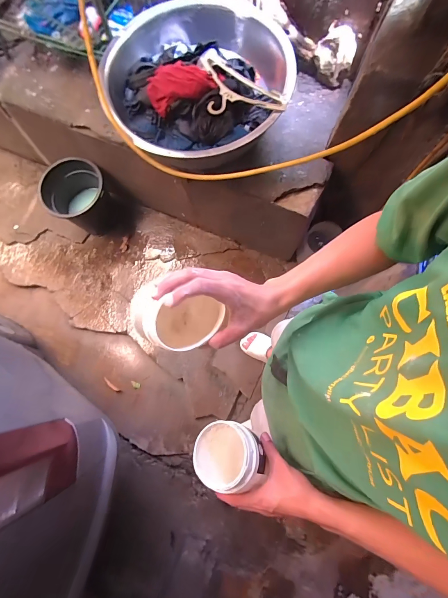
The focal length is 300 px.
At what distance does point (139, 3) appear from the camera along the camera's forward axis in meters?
1.091

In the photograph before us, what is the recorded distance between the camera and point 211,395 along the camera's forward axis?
4.313 ft

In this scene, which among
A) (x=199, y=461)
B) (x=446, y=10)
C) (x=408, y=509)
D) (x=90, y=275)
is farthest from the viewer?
(x=90, y=275)

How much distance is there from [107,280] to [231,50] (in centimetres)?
107.8

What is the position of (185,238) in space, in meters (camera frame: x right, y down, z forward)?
(-0.190, -0.295, 1.508)

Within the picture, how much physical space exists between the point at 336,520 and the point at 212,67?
1.187 metres

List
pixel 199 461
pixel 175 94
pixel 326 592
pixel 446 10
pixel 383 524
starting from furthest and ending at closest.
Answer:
pixel 326 592 → pixel 175 94 → pixel 446 10 → pixel 199 461 → pixel 383 524

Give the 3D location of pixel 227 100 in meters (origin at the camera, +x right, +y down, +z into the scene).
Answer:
(0.012, -0.596, 0.932)

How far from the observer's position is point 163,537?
3.944 ft

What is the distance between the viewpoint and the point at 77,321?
144.9 cm

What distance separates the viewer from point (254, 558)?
1140 millimetres

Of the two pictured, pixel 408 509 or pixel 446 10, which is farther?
pixel 446 10

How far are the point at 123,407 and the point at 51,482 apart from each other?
27.55 inches

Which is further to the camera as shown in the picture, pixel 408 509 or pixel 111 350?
pixel 111 350

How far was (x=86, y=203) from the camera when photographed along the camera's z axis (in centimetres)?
141.4

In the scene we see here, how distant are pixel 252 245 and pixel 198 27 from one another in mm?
801

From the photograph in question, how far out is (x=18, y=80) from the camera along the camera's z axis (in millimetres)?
1166

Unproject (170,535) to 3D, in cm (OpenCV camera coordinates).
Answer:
(-22.2, 99.9, 120.7)

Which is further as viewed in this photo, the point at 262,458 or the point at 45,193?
the point at 45,193

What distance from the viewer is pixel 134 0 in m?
1.081

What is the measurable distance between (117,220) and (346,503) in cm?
148.8

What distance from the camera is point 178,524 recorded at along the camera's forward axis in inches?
48.37

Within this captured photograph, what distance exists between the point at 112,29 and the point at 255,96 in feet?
1.901
